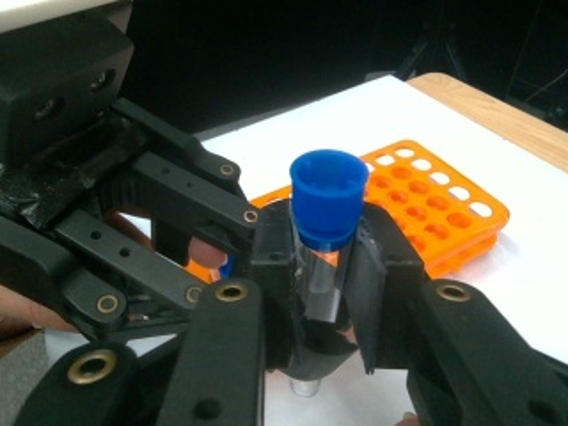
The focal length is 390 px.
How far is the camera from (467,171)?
1.330 feet

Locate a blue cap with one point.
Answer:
(329, 194)

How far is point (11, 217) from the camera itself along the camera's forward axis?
0.106m

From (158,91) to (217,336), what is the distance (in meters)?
1.022

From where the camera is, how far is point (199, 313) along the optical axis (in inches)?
2.56

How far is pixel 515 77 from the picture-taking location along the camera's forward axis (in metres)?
1.362

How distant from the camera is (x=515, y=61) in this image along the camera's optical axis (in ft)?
4.353

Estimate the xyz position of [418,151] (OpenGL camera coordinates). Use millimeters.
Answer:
(124, 57, -357)

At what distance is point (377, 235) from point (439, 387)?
3.1 cm

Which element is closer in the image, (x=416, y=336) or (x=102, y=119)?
(x=416, y=336)

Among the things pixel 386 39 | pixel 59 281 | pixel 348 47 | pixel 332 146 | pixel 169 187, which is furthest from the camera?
pixel 386 39

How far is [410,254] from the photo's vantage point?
0.248 ft

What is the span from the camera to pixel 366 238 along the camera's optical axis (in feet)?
0.270

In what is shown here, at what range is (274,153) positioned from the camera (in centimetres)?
45.4

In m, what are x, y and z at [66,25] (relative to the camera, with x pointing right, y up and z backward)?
(-0.059, 0.050, -0.103)

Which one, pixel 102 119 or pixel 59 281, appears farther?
pixel 102 119

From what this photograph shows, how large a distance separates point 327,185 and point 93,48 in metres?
0.077

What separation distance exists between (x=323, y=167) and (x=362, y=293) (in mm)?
28
